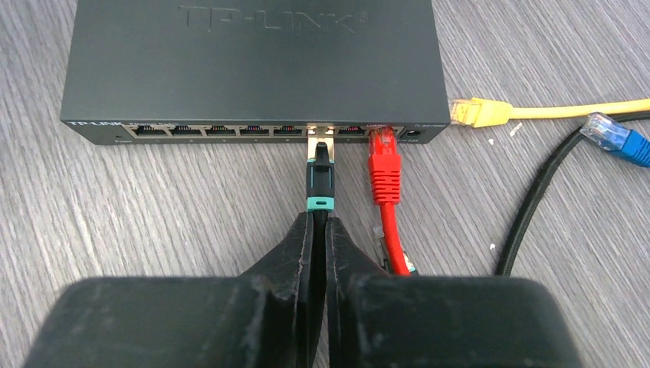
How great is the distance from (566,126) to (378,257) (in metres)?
0.13

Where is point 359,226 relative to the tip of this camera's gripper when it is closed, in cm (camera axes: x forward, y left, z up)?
(0.7, -1.8, -0.3)

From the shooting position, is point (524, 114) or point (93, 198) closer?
point (93, 198)

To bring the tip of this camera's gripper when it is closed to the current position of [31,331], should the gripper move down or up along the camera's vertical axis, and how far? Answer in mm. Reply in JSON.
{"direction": "down", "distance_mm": 41}

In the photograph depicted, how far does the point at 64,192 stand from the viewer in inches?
5.60

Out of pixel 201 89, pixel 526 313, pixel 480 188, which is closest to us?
pixel 526 313

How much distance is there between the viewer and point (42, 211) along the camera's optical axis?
13.9 centimetres

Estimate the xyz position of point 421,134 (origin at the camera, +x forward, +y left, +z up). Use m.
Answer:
(0.158, -0.045, 0.024)

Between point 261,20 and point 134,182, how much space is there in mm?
92

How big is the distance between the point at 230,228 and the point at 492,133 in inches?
5.66

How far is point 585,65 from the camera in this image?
0.20 metres

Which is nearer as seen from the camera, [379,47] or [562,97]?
[379,47]

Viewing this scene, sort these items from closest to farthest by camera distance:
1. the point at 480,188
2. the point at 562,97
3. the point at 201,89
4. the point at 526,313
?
the point at 526,313, the point at 201,89, the point at 480,188, the point at 562,97

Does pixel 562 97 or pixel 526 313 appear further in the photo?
pixel 562 97

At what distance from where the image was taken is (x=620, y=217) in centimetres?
17.7

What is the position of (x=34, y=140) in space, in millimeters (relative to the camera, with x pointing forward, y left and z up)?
(146, 130, 20)

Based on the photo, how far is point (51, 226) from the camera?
13.8 cm

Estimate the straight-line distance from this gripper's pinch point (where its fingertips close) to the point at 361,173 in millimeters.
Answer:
33

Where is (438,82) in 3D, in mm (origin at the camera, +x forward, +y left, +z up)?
(150, -51, 47)

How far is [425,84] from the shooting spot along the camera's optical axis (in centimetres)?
14.9

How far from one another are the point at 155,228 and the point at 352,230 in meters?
0.09

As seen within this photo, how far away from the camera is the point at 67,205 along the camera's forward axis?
0.463 feet

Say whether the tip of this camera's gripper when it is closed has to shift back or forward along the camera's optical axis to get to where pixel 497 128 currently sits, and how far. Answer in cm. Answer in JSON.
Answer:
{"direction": "forward", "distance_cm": 3.0}

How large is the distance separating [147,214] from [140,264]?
0.02m

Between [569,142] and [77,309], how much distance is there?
0.703 ft

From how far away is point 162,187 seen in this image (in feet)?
0.49

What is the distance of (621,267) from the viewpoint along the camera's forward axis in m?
0.17
